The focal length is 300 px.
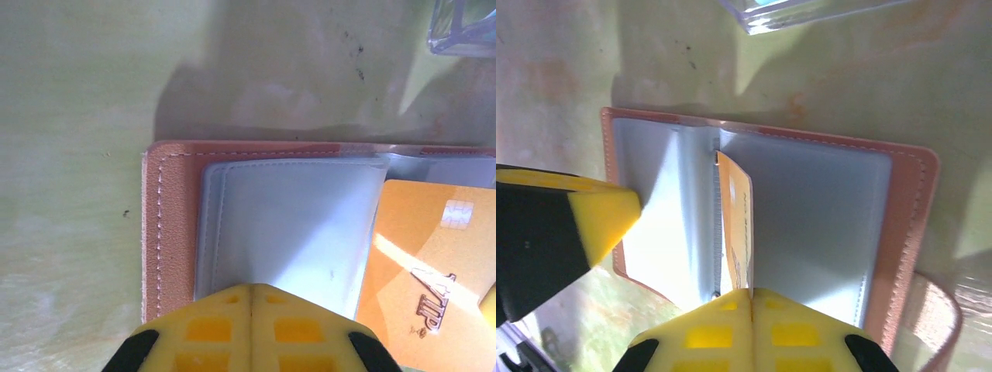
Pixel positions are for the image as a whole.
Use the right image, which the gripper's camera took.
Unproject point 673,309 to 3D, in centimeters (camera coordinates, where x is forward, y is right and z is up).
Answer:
(18.6, -4.5, -7.6)

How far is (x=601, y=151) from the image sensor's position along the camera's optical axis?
0.184 m

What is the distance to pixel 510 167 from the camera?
14.9cm

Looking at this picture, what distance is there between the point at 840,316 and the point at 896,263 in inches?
1.19

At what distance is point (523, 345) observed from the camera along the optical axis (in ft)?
1.416

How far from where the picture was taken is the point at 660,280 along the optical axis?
0.174m

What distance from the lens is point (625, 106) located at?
0.522 feet

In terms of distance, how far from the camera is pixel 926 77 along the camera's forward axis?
0.082 m

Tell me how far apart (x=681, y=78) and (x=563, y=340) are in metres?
0.341

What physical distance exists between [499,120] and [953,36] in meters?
0.329

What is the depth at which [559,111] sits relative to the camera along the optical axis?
200 millimetres

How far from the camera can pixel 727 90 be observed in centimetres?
12.0

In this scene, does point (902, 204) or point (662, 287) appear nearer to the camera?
point (902, 204)

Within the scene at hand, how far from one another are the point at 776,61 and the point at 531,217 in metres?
0.110

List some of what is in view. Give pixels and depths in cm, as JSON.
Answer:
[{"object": "yellowish-orange credit card", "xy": [737, 221], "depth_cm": 11.2}, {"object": "card holder", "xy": [899, 233], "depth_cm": 9.6}]

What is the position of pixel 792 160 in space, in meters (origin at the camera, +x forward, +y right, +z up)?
(0.108, 0.016, 0.009)

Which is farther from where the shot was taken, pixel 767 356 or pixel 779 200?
pixel 779 200
